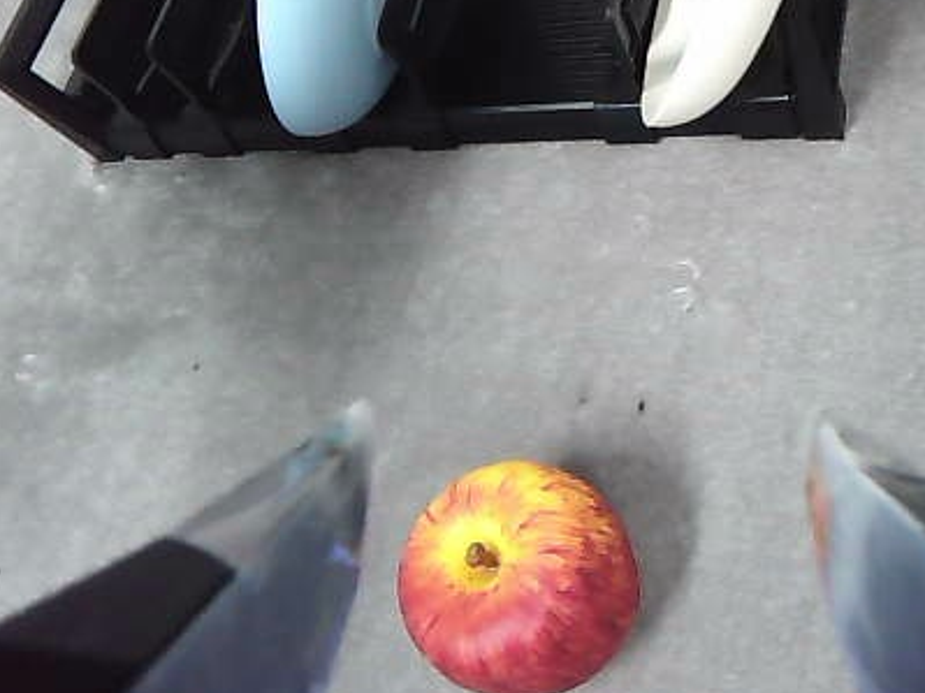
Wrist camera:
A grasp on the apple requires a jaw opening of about 2.8 inches.
